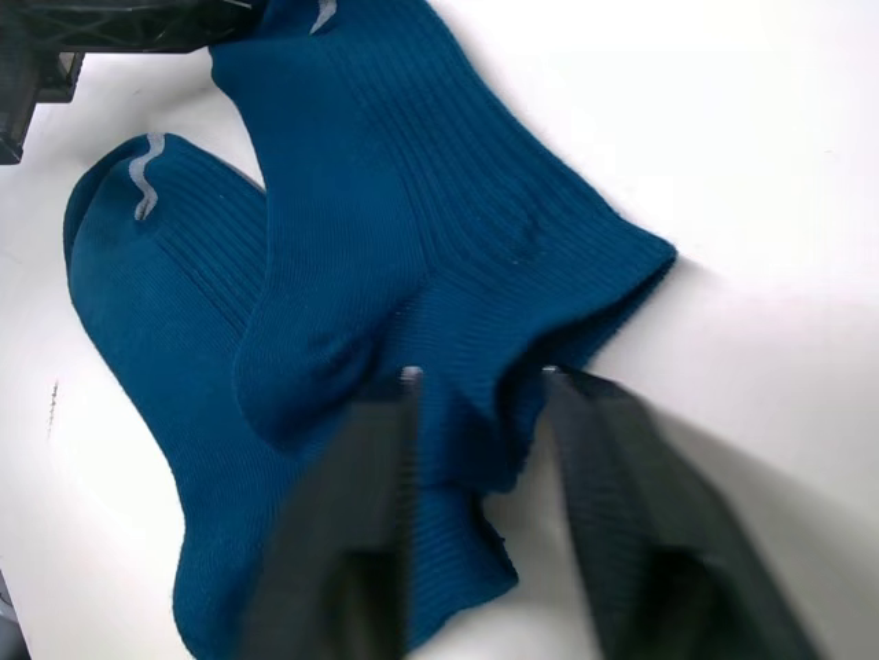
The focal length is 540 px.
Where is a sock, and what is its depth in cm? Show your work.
Position in the image: (416, 205)
Edge pixels: (235, 378), (503, 108)
Apparent size = sqrt((503 - 235)^2 + (378 - 108)^2) = 380 px
Actual size: about 9.4 cm
Depth = focal length * actual size / apparent size = 540 * 9.4 / 380 = 13.4 cm
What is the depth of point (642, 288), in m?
0.11
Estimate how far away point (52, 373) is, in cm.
19.6
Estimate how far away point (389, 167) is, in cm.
14.2
